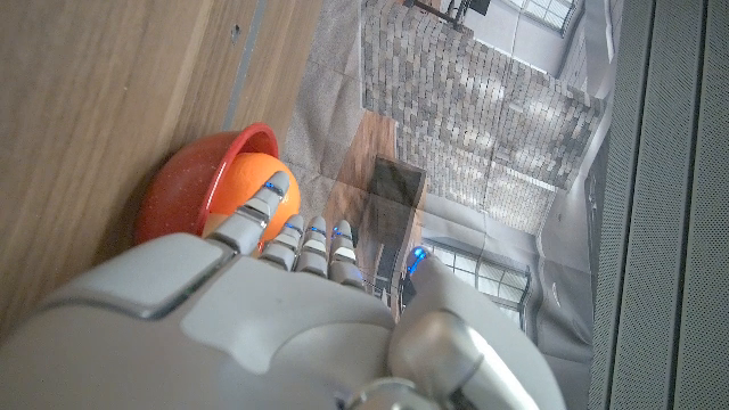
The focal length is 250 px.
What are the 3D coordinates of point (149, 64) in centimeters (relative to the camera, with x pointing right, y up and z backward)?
(-11.9, 7.7, -14.3)

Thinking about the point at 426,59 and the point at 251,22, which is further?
the point at 426,59

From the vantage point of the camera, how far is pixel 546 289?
0.613 metres

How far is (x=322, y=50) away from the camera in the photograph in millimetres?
566

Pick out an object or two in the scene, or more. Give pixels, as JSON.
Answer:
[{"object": "orange toy fruit", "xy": [253, 191]}]

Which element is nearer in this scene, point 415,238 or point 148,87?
point 148,87

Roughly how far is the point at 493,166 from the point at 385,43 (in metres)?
0.383

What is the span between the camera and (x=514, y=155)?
641 millimetres

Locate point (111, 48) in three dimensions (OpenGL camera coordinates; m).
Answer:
(-0.117, 0.071, -0.119)

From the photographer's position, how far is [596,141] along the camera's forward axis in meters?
0.693

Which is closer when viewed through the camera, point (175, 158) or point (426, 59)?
point (175, 158)

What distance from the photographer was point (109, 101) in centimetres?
12.5

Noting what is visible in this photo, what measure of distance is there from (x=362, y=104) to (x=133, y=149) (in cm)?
48.8

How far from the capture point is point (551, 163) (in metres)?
0.660

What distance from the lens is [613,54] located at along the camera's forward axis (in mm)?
737

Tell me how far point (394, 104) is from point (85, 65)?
0.550 m

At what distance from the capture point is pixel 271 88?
356 millimetres

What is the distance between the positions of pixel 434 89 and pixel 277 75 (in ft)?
1.334
